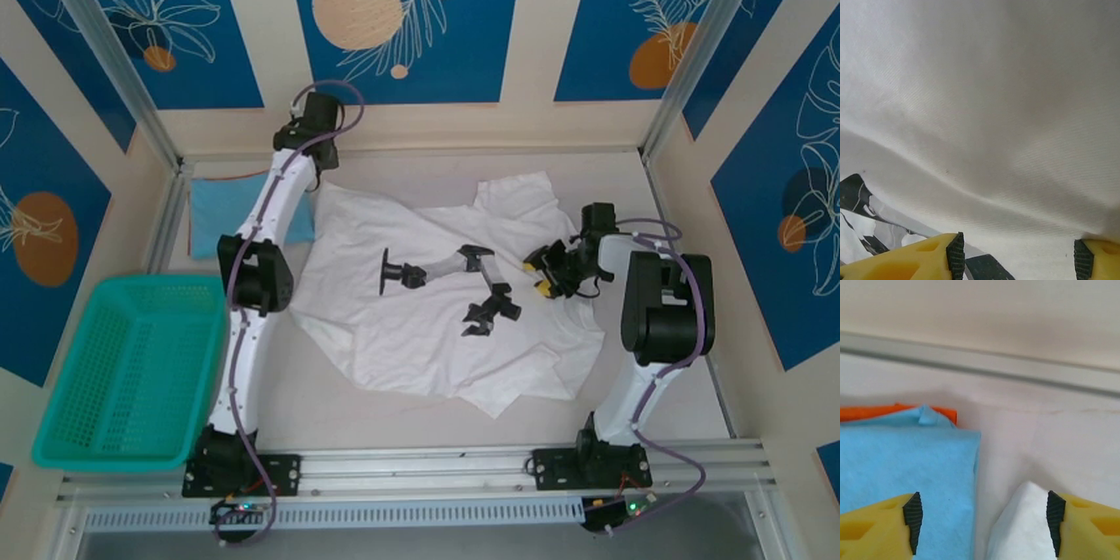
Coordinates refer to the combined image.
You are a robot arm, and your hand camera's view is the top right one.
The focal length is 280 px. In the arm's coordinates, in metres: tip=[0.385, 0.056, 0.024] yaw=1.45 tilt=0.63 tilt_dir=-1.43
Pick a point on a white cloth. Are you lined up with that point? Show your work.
White cloth: pixel (1026, 106)
Where the gripper would land if it went straight down: (1037, 226)
Gap right in the image ≈ -0.008 m
Gap up in the image ≈ 0.046 m
Image right, in the arm's axes = (cos(yaw), sin(yaw)) = (cos(1.45), sin(1.45)) = (0.121, 0.993)
Image up, in the arm's axes = (-sin(yaw), cos(yaw)) = (-0.993, 0.121)
Move = gap right × image right + gap up × image up = -0.008 × (0.121, 0.993) + 0.046 × (-0.993, 0.121) = (-0.047, -0.002) m
Target = tip + move = (0.385, 0.056) + (-0.047, -0.002) = (0.338, 0.054) m
Length of the move = √((-0.047)² + (-0.002)²) = 0.047 m
Lined up (within 0.02 m)? 0.047 ≥ 0.02, so no
